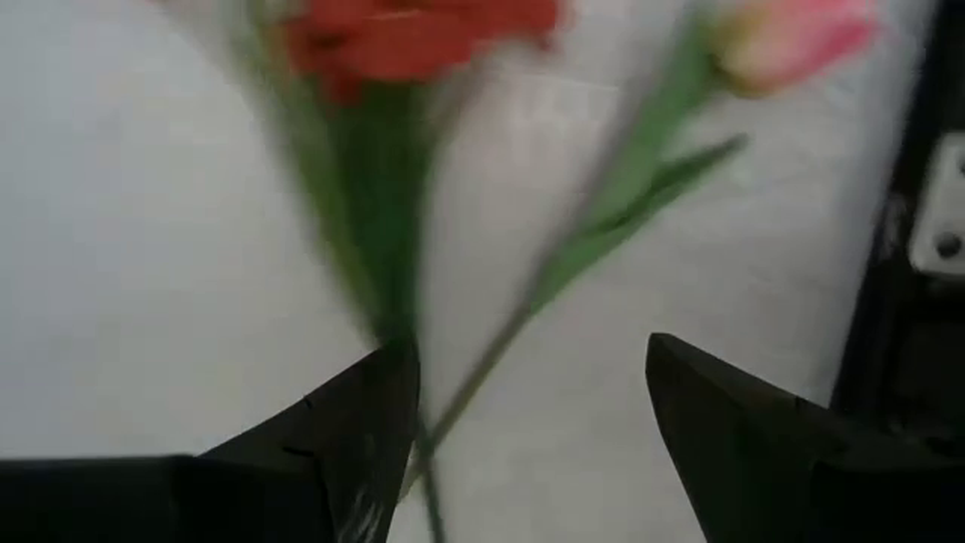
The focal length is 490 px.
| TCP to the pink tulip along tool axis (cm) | 8 |
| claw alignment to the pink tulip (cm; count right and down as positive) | (8, -7) |
